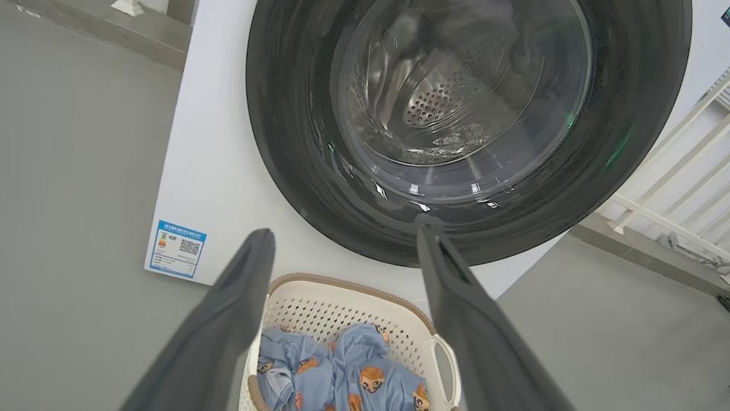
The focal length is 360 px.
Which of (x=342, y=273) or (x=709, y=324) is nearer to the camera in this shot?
(x=342, y=273)

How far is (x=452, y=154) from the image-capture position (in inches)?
20.02

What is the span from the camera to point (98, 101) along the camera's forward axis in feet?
2.602

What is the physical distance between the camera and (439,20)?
387mm

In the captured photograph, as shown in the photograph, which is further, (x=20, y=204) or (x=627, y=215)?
(x=627, y=215)

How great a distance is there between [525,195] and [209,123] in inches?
16.01

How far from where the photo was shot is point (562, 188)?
1.533 feet

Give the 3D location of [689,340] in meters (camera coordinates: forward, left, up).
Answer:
(1.353, -1.193, -0.500)

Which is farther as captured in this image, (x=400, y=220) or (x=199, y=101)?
(x=400, y=220)

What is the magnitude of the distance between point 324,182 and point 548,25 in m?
0.307

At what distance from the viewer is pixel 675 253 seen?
6.157 feet

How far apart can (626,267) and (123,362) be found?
1.856 metres

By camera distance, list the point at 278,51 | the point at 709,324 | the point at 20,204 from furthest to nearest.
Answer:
1. the point at 709,324
2. the point at 20,204
3. the point at 278,51

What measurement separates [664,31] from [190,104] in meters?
0.500

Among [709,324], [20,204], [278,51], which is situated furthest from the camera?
[709,324]

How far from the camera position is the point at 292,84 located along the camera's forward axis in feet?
1.188

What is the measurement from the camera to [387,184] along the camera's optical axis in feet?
1.619

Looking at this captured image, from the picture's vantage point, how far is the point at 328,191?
446mm

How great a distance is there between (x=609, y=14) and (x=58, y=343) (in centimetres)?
72.9

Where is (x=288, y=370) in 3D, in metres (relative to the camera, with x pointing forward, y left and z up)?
(0.507, 0.104, -0.224)

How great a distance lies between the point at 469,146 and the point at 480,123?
3.6 cm

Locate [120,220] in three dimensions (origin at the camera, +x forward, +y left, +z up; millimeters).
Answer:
(602, 416, -27)

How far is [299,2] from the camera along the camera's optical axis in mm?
315
